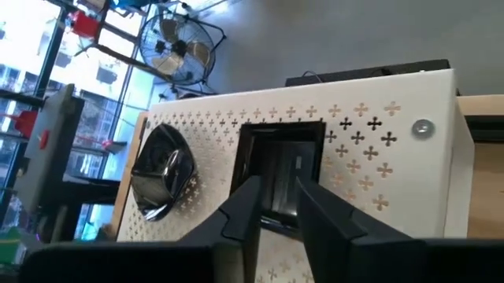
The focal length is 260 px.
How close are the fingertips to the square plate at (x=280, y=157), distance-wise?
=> 50 millimetres
